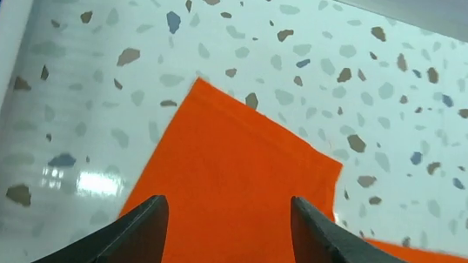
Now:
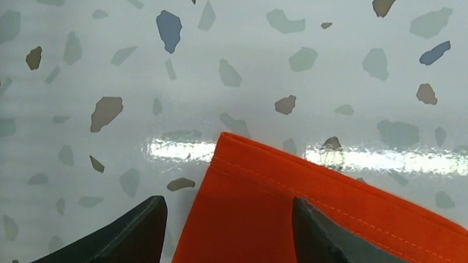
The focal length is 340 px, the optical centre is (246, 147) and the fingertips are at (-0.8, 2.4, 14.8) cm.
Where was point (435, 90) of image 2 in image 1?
[302, 79]
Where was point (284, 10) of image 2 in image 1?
[235, 26]
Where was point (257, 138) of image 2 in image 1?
[214, 86]
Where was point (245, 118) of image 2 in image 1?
[209, 75]
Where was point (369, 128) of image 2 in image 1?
[271, 91]
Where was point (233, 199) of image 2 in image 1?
[197, 116]
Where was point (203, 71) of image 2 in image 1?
[189, 47]
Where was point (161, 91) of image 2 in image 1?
[164, 51]
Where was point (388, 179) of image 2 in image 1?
[278, 117]
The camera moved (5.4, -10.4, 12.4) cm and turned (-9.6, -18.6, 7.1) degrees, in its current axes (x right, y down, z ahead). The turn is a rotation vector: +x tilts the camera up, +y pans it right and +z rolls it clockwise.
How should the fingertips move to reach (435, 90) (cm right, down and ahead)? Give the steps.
Same point in image 1: (302, 79)
Lens distortion: small
With the camera's turn undone = (302, 79) rotated by (9.6, 18.6, -7.1) degrees = (418, -11)
Disparity in y = -11 − 90 = -101 px
Pixels from centre = -11 − 147 = -158 px
Depth = (focal length × move down − pixels from centre × move ahead) / disparity = (340 × (-10.4) − (-158) × 12.4) / (-101) = (-3536 − (-1959.2)) / (-101) = -1576.8 / (-101) = 15.6 cm
Right of the camera ≈ 8.8 cm
Down from the camera ≈ -2.7 cm
From the fingertips = (right, down, depth) − fingertips = (8.8, -2.7, 15.6) − (-0.8, 2.4, 14.8) = (9.6, -5.1, 0.8) cm
Would closing now pinch that exact spot? no
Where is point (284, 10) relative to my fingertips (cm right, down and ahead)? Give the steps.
Same point in image 1: (235, 26)
Lens distortion: small
With the camera's turn undone = (235, 26) rotated by (9.6, 18.6, -7.1) degrees = (331, -54)
Disparity in y = -54 − 10 = -64 px
Pixels from centre = -54 − 147 = -201 px
Depth = (focal length × move down − pixels from centre × move ahead) / disparity = (340 × (-10.4) − (-201) × 12.4) / (-64) = (-3536 − (-2492.4)) / (-64) = -1043.6 / (-64) = 16.3 cm
Right of the camera = (x − centre x) × depth / focal length = (284 − 246) × 16.3 / 340 = 1.8 cm
Down from the camera = (y − centre y) × depth / focal length = (10 − 147) × 16.3 / 340 = -6.6 cm
From the fingertips = (right, down, depth) − fingertips = (1.8, -6.6, 16.3) − (-0.8, 2.4, 14.8) = (2.6, -9.0, 1.5) cm
Would closing now pinch that exact spot? no
